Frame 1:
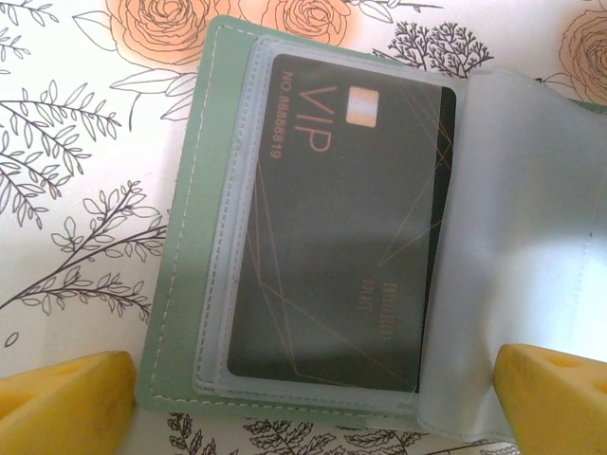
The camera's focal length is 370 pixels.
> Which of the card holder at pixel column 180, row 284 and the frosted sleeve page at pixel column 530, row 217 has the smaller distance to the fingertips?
The card holder
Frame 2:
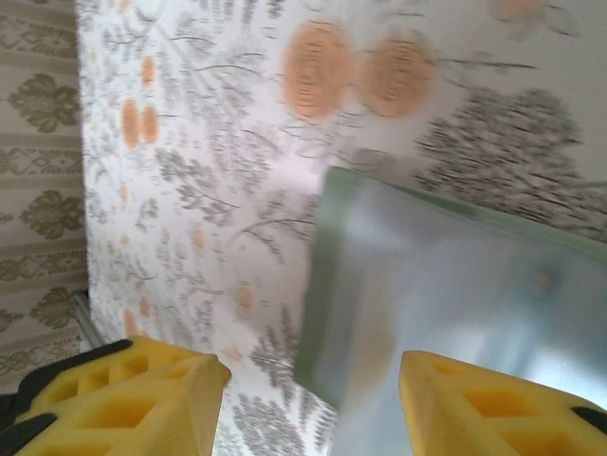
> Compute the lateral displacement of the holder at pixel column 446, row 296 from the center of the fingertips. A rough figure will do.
Right: 5 cm
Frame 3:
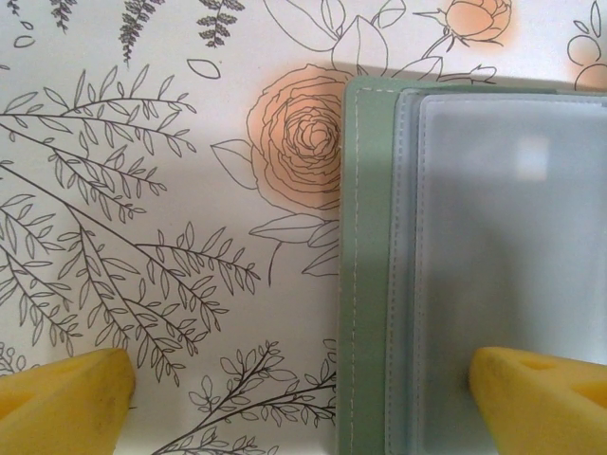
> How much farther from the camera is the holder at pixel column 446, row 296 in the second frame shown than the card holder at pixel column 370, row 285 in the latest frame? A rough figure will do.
3 cm
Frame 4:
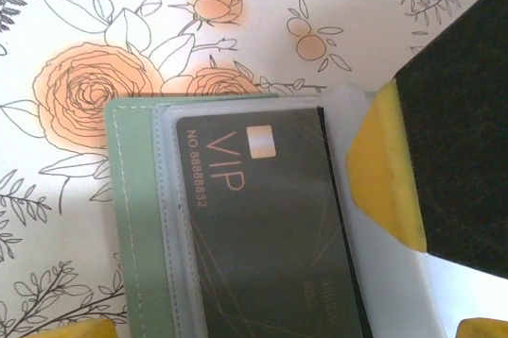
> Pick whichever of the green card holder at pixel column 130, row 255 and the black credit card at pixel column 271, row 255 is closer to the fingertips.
The black credit card
